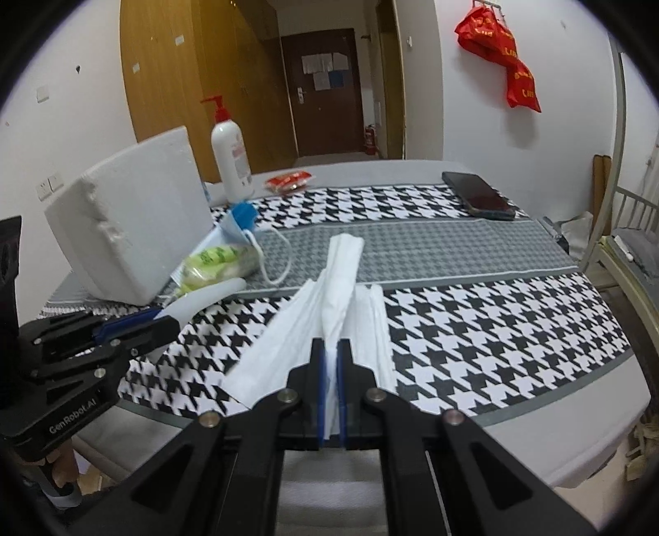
How far is the spot at (x=515, y=196) from where the picture was taken? No need to be exact.
Answer:
~120 cm
Check: the spot at (x=182, y=154) nearer than 10 cm to camera? Answer yes or no.
Answer:
no
I'm wondering how far the houndstooth cloth at (x=474, y=322) is from the white tissue at (x=342, y=289). No need to be exact.
Answer:
~12 cm
Tell which is farther away: the spot at (x=302, y=111) or the houndstooth cloth at (x=474, y=322).
Answer:
the spot at (x=302, y=111)
Has the spot at (x=325, y=490) got more than 4 cm of space between it and the camera? Answer yes or no.
Answer:
yes
Measure the straight-line distance from the spot at (x=515, y=196) to the spot at (x=363, y=129). No need to be exact.
Answer:
~277 cm
Relative to the camera, is the white tissue at (x=342, y=289) nearer than the spot at (x=363, y=129)? Answer yes or no.
Answer:
yes
